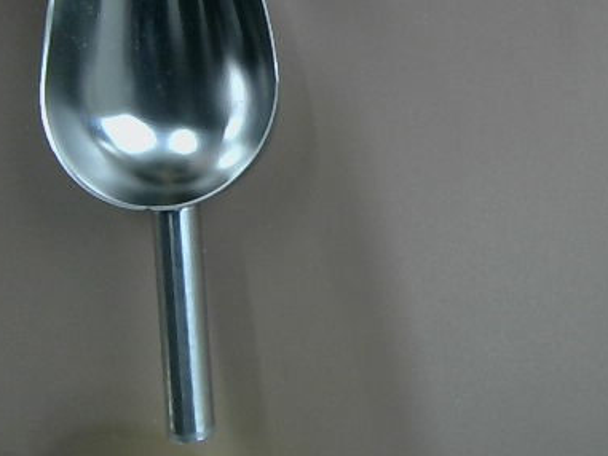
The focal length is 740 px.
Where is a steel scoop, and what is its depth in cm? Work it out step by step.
Position in the image: (165, 62)
Opposite edges: (46, 132), (257, 155)
Apparent span = √((257 − 46)² + (155 − 132)²) = 212 px
Physical span ≈ 8.5 cm
Depth = focal length × physical span ÷ apparent span = 740 × 8.5 ÷ 212 = 29.7 cm
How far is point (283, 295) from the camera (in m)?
0.344
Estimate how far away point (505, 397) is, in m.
0.344
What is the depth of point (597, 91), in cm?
31.8
